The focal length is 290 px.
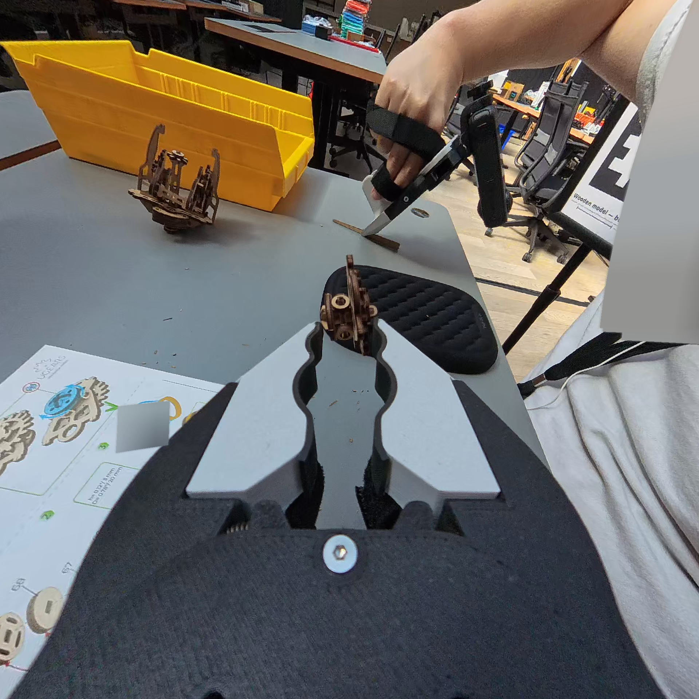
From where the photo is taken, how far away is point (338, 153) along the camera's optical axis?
112.93 inches

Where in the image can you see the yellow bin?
(170, 125)

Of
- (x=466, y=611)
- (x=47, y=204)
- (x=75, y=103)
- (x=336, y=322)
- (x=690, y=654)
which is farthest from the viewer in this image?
(x=75, y=103)

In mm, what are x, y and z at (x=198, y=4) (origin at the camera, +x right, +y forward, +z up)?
(-1475, 2874, 3380)

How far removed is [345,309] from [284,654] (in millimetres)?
116

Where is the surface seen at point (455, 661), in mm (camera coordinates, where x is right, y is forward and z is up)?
(14, 39, -42)

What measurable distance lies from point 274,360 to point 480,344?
0.241 metres

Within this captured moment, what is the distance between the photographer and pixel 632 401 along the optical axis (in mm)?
257

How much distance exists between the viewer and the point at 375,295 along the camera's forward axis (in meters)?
0.304

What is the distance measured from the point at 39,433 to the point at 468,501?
0.230 m

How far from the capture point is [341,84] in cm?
130.3

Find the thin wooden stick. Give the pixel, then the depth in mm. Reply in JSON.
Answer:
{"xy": [374, 237], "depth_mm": 417}

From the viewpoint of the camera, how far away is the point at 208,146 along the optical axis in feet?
1.135

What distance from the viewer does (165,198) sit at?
304 mm

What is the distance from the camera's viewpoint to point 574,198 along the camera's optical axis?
674 mm

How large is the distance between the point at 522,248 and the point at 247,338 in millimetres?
2867

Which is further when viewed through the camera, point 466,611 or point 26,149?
point 26,149

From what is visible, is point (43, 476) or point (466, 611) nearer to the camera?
point (466, 611)

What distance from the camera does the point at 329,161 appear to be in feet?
9.276
